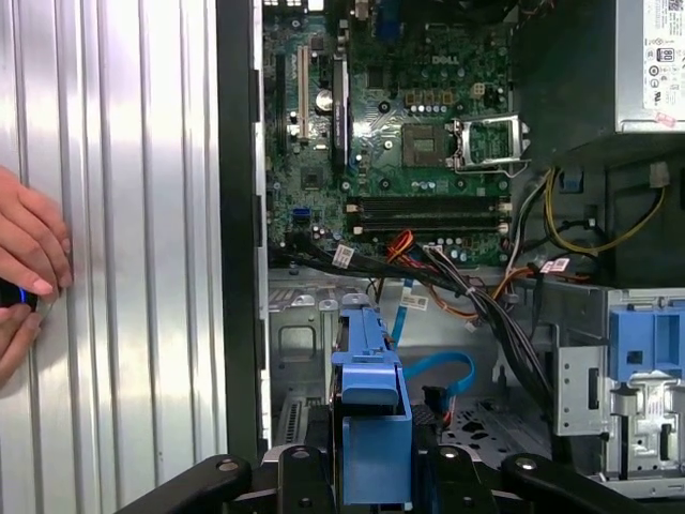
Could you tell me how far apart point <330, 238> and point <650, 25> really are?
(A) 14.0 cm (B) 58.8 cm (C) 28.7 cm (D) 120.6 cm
C
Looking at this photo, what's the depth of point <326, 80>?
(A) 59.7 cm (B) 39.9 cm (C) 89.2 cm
B
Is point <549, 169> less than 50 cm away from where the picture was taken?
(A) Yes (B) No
A
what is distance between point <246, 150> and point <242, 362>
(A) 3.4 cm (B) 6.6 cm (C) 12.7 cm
C
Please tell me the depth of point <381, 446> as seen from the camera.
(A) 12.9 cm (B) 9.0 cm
A
